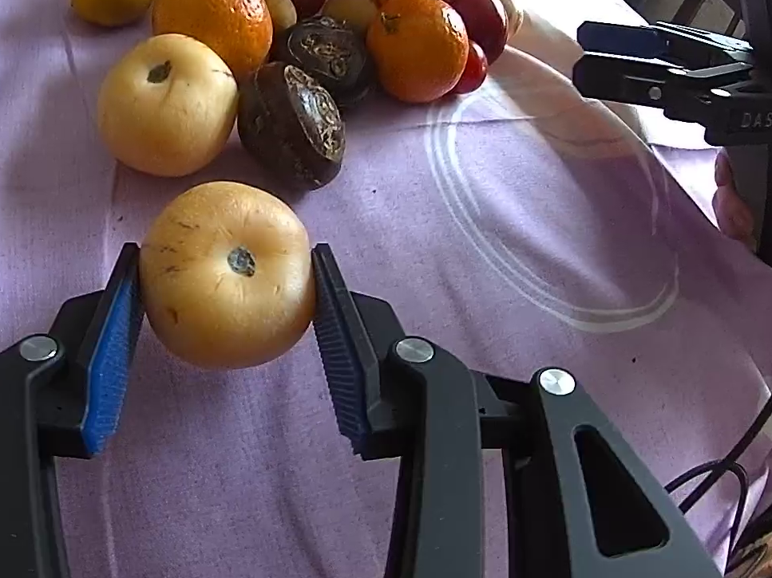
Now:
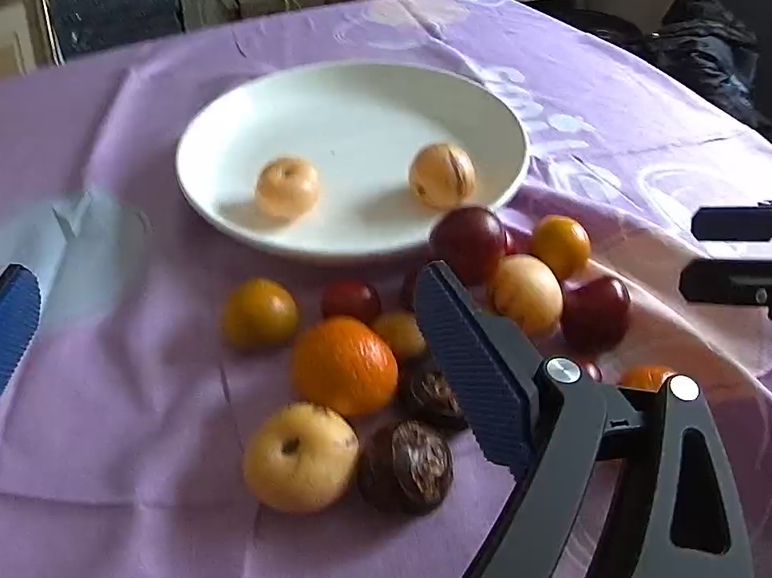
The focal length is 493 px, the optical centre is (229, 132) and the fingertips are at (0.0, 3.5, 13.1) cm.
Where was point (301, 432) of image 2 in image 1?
[172, 56]
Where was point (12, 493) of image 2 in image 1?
out of view
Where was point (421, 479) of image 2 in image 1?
[317, 126]
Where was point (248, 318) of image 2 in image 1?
out of view
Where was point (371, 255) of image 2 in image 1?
out of view
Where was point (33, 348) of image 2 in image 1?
out of view
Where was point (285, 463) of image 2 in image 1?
[153, 90]
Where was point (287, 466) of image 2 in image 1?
[155, 94]
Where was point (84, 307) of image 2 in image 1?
out of view
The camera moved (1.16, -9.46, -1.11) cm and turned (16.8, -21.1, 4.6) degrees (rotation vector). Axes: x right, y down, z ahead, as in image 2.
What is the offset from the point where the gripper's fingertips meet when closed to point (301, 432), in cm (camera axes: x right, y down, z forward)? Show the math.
Match in image 1: (172, 56)
Lens distortion: too large to triangulate
Depth ~ 16.1 cm
Right of the camera ~ 2.7 cm
Down from the camera ~ 11.4 cm
From the fingertips = (right, down, depth) - fingertips = (2.7, 11.4, 16.1) - (0.0, 3.5, 13.1) = (2.7, 7.9, 3.0) cm
Would the fingertips close on that exact spot? no
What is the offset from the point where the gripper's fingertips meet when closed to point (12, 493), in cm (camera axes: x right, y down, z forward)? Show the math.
Match in image 1: out of view, so can't triangulate
Depth ~ 17.2 cm
Right of the camera ~ -10.4 cm
Down from the camera ~ 17.4 cm
From the fingertips = (right, down, depth) - fingertips = (-10.4, 17.4, 17.2) - (0.0, 3.5, 13.1) = (-10.4, 13.9, 4.1) cm
Would the fingertips close on that exact spot? no
